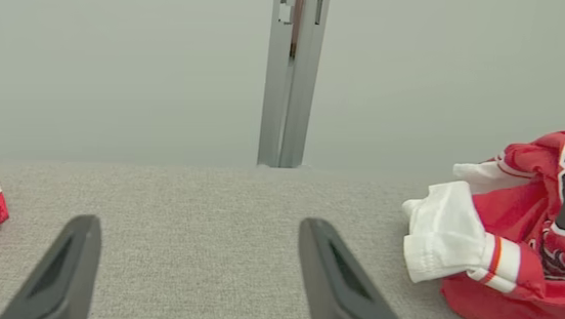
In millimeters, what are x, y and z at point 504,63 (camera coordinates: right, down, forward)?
(333, -145, 857)

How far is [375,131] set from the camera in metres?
0.865

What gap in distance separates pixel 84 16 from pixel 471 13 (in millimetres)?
569

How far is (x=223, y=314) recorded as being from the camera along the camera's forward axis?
294 mm

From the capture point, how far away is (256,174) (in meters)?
0.491

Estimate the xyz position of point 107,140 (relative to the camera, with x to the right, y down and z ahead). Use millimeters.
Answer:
(-283, -34, 784)

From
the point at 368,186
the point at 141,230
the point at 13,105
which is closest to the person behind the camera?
the point at 141,230

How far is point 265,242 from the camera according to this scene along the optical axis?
0.370m

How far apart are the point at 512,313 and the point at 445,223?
6.5 cm

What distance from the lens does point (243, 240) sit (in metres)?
0.369

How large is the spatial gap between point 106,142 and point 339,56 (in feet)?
1.270

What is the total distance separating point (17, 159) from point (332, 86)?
0.523 metres

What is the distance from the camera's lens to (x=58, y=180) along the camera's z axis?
1.421 ft

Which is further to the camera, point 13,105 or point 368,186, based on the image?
point 13,105

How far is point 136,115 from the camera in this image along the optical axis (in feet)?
2.554

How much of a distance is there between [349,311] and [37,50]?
2.480 ft

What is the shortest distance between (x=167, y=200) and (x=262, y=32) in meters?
0.421

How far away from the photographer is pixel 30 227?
35.3cm

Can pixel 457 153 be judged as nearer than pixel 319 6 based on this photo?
No

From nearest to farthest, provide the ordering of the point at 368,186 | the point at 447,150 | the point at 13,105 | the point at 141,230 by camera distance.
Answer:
the point at 141,230 → the point at 368,186 → the point at 13,105 → the point at 447,150

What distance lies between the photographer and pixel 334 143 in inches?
33.91

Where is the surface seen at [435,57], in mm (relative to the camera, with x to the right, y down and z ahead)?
(227, -152, 833)
